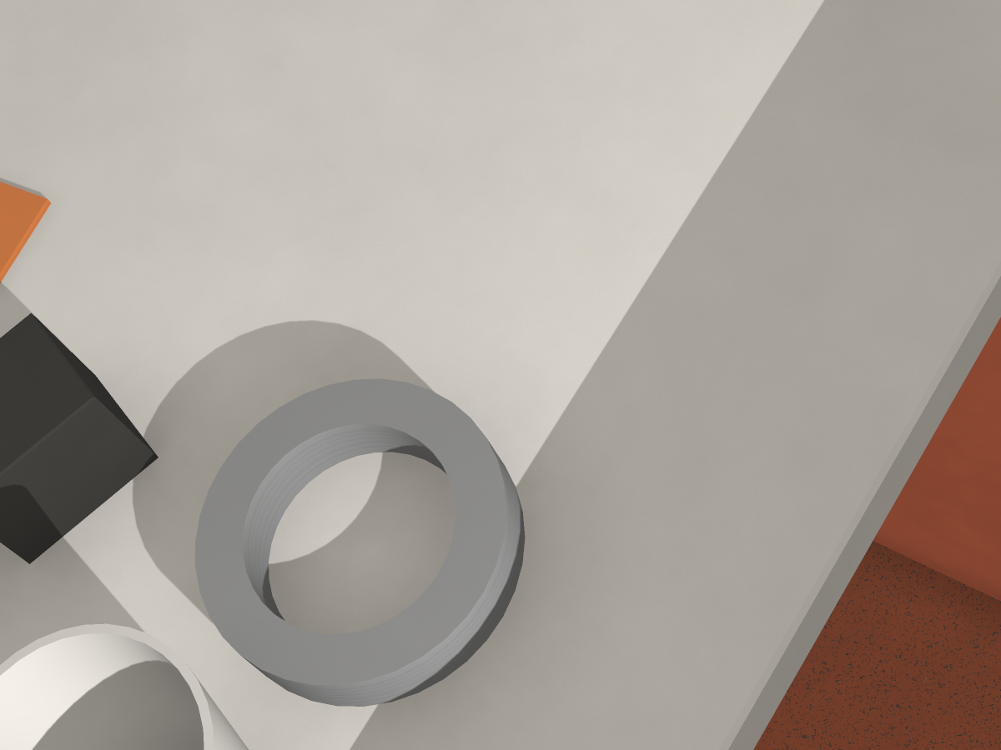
> In this picture, how far from the camera is the spot at (946, 87)? Tell me briefly.
Approximately 68.6 cm.
> What's the distance from my viewpoint to the spot at (23, 232)? Tell me briefly.
Maybe 76.7 cm.
> Estimate the true distance between the spot at (476, 458) and the spot at (493, 534). Tell me briefly.
Around 2.9 cm, point to point.
> Can you measure the spot at (23, 232) to the spot at (946, 87)? Tell me briefly.
Around 36.3 cm, point to point.
> For this image, determine the depth of the spot at (544, 492). Tell me briefly.
Somewhere near 65.7 cm.
> Depth reading at the spot at (851, 162)? Tell me briefly.
Its depth is about 68.2 cm.
> Please verify whether the lens is less than 100 cm from the spot at (971, 552). Reply YES or NO.
NO
> camera to the spot at (476, 458) distance pls
Tell me briefly.
Around 64.3 cm.
